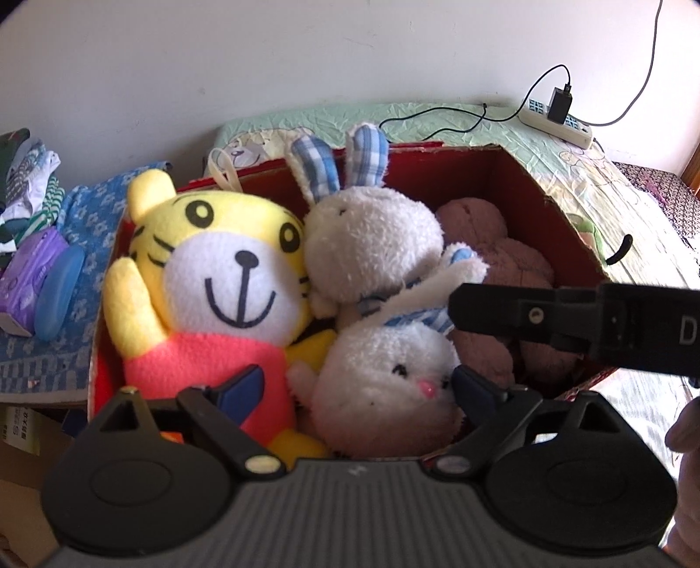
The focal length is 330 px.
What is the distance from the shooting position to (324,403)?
0.134 m

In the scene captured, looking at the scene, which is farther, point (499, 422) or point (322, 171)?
point (322, 171)

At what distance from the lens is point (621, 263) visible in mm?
336

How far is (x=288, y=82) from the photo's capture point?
481mm

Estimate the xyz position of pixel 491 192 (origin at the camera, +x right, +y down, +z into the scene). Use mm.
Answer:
(110, -82, 250)

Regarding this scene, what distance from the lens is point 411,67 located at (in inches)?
19.62

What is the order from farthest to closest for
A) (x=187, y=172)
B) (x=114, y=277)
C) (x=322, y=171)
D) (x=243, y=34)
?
(x=187, y=172)
(x=243, y=34)
(x=322, y=171)
(x=114, y=277)

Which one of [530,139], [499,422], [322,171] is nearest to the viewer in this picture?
[499,422]

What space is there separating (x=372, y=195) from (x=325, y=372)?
0.103 metres

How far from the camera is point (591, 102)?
0.577 meters

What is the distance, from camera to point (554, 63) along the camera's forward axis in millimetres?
492

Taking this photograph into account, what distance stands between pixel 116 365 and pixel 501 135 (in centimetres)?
61.7

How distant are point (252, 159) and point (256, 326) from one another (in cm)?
36.4

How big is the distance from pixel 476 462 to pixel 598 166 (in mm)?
664

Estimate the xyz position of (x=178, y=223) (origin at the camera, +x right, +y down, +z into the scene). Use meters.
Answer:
(-0.087, -0.032, 0.137)

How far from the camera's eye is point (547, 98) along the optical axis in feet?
1.865

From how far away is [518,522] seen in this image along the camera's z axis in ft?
0.130

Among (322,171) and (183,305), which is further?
(322,171)

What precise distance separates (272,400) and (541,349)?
0.160 metres

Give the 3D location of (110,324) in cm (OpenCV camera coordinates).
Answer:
(-11.4, 1.6, 11.6)

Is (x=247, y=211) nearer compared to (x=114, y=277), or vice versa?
(x=114, y=277)

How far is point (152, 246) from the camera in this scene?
130 millimetres

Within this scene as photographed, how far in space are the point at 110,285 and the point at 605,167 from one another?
73.6 centimetres
